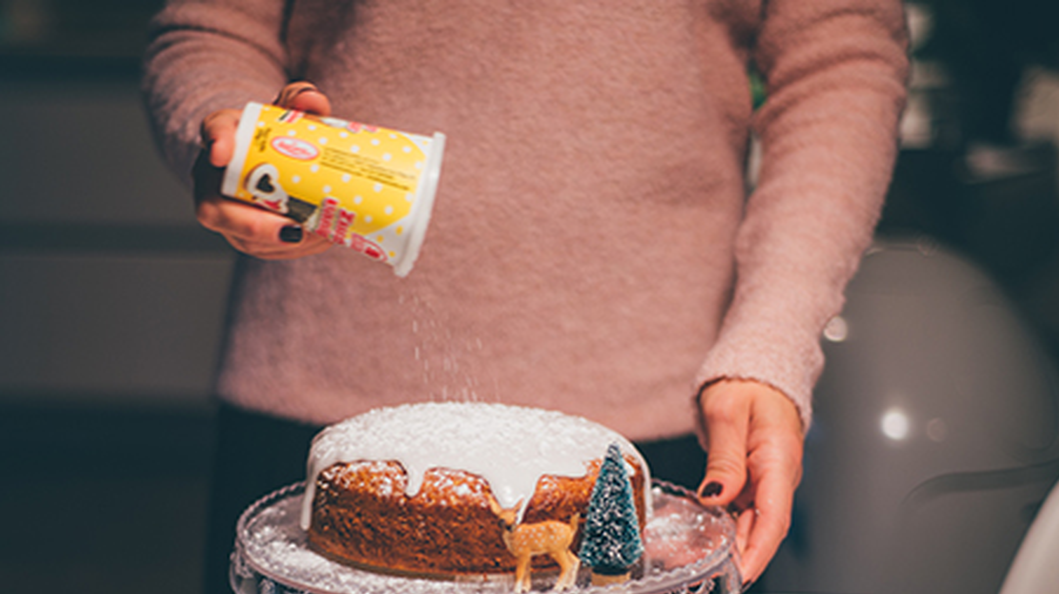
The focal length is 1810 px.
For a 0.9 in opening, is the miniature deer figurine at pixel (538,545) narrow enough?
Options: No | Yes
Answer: No
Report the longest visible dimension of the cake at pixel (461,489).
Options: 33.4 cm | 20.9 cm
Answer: 20.9 cm
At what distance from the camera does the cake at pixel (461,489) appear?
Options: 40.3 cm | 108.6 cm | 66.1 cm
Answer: 108.6 cm
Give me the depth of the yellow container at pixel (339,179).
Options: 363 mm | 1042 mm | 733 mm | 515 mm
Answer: 1042 mm
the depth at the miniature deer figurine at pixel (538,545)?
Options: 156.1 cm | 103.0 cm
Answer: 103.0 cm
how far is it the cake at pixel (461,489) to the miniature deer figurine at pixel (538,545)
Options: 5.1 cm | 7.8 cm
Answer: 7.8 cm
